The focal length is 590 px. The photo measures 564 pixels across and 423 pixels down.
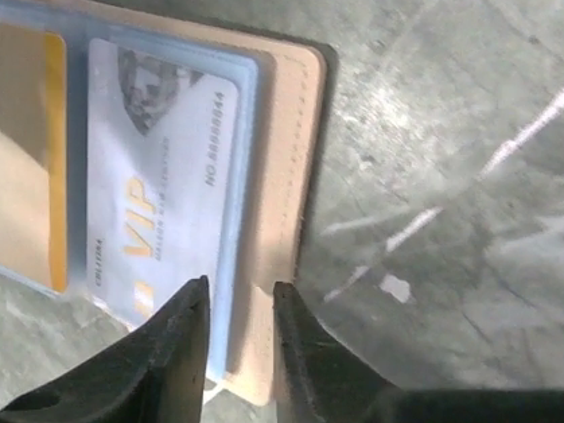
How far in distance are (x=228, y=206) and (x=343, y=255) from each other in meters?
0.03

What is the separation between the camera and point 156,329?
105 millimetres

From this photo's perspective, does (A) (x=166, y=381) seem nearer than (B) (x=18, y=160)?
Yes

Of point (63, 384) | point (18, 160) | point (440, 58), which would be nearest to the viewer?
point (63, 384)

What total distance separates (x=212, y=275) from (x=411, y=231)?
5.7 cm

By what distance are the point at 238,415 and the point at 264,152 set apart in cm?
8.9

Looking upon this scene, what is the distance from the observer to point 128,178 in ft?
0.55

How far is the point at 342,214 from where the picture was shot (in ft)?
0.47

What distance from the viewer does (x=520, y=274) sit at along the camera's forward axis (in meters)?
0.12

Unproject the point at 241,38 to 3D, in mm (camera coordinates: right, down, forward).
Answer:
(-10, -43, 145)

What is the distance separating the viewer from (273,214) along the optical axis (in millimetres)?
153

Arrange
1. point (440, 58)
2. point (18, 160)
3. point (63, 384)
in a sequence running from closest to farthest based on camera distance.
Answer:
point (63, 384) < point (440, 58) < point (18, 160)

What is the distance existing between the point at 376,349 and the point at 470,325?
0.03 m

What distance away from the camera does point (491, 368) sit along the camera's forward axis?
0.438 feet

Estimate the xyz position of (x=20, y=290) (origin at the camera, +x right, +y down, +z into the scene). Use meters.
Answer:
(-0.112, 0.034, 0.244)

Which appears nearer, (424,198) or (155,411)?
(155,411)

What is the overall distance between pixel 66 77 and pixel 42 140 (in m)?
0.02

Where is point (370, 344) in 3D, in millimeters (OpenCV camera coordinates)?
(23, 34, 150)

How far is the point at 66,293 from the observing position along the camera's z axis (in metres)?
0.20

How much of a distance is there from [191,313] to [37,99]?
93mm

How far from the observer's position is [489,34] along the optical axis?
11.5cm

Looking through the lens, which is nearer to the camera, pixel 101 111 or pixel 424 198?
pixel 424 198

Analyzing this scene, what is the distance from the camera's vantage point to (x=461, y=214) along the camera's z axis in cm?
12.8
